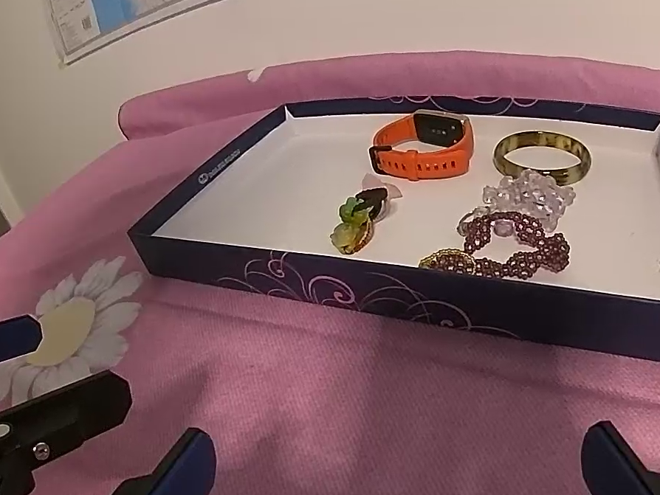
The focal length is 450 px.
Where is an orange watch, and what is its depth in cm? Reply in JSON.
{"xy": [440, 129], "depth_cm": 29.1}
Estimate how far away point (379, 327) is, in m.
0.190
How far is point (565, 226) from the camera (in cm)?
21.9
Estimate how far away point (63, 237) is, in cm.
32.0
